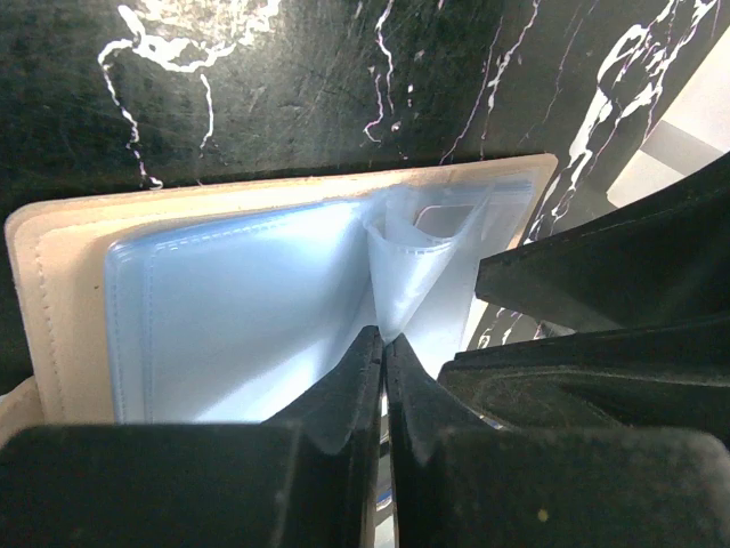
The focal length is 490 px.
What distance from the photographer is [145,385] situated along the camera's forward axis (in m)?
0.12

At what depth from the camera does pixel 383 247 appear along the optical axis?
0.426ft

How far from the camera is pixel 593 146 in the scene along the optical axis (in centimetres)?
18.7

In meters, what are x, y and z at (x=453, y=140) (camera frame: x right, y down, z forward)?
(0.024, -0.036, 0.135)

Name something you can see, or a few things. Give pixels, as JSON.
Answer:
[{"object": "clear sleeve", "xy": [407, 257]}]

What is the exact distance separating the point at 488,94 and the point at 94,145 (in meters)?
0.10

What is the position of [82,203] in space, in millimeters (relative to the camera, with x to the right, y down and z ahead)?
(-47, -12, 85)

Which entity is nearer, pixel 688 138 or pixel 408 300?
pixel 408 300

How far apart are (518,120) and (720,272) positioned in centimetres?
7.2

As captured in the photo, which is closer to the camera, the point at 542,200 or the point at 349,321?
the point at 349,321

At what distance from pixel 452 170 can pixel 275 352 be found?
7.2cm

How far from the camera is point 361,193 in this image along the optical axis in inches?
4.96

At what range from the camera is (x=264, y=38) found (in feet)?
0.28

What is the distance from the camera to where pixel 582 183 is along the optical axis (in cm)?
20.3

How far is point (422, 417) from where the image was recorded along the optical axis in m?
0.08

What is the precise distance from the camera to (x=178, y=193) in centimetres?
9.5

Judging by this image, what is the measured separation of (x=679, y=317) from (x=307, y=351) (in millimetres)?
113

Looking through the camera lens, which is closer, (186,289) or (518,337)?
(186,289)
